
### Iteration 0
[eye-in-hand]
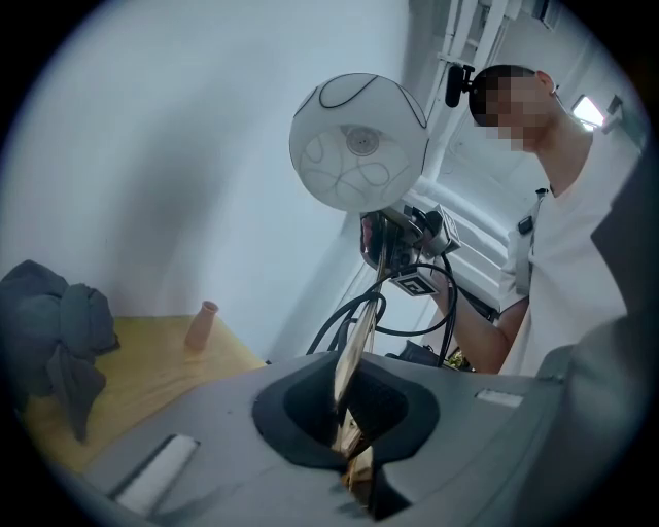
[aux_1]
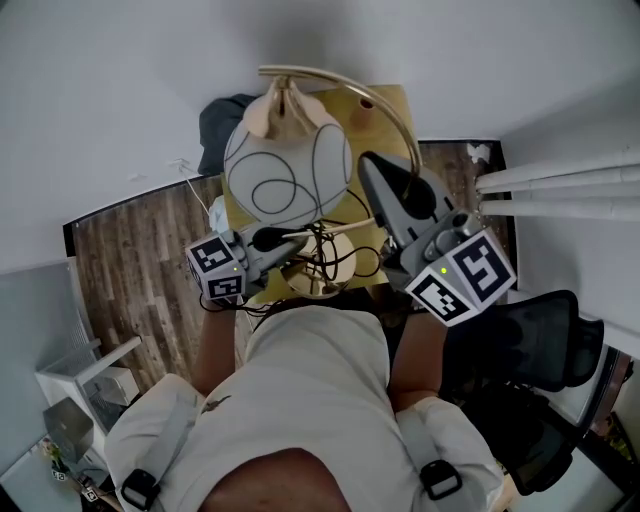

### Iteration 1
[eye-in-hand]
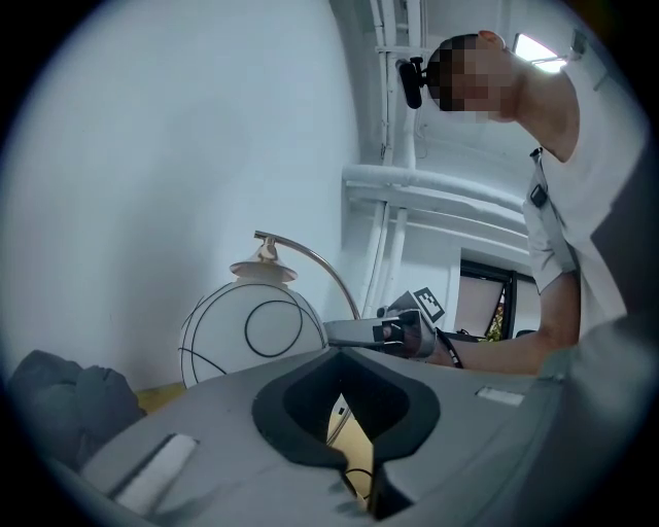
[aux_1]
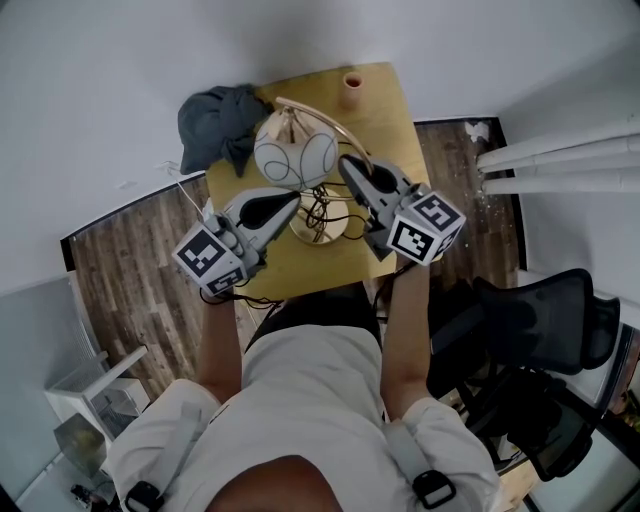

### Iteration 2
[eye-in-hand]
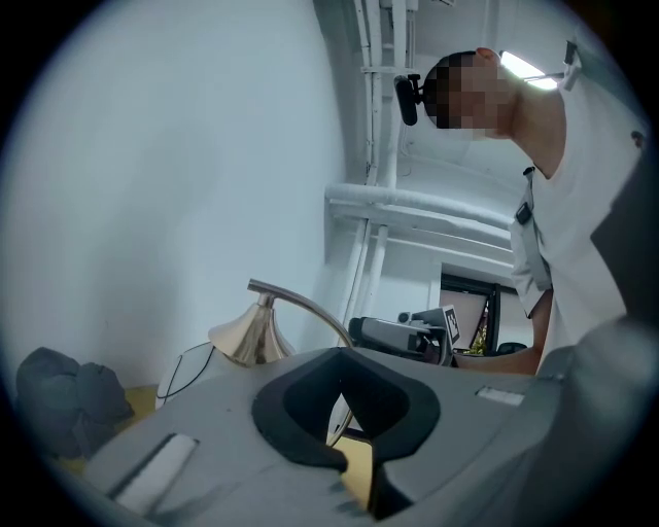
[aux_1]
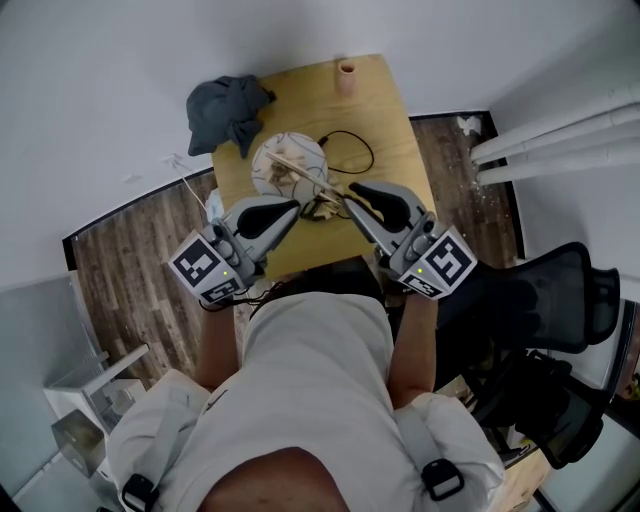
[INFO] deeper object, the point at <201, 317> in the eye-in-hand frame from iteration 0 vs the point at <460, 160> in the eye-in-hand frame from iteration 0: the point at <460, 160> in the eye-in-hand frame from iteration 0
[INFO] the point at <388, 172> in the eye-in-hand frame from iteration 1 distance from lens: 99.9 cm
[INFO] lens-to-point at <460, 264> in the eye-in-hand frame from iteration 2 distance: 127.6 cm
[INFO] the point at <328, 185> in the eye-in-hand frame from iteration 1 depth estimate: 93.4 cm
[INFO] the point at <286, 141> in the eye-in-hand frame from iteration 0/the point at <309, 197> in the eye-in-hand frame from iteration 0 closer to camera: the point at <286, 141> in the eye-in-hand frame from iteration 0
